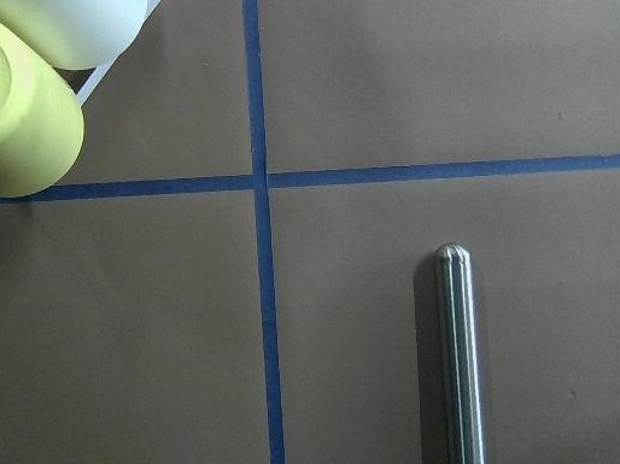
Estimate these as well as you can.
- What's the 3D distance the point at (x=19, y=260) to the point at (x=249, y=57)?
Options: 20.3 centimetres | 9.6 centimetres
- 20.3 centimetres
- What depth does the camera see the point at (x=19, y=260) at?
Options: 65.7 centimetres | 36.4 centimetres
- 36.4 centimetres
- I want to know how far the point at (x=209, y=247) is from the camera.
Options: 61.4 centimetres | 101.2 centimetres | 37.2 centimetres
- 37.2 centimetres
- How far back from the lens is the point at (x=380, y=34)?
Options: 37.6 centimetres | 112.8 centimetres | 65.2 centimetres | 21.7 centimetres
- 37.6 centimetres
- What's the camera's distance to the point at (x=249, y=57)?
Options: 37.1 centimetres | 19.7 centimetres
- 37.1 centimetres
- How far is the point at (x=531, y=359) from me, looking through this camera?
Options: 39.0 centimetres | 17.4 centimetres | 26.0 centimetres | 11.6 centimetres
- 39.0 centimetres
